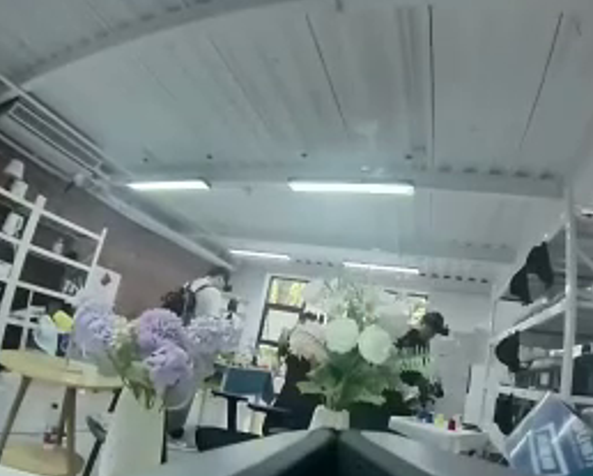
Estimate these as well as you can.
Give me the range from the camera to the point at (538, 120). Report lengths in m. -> 2.19
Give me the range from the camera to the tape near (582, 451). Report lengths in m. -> 0.12
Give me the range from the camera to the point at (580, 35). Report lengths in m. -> 1.47
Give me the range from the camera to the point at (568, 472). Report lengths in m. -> 0.12
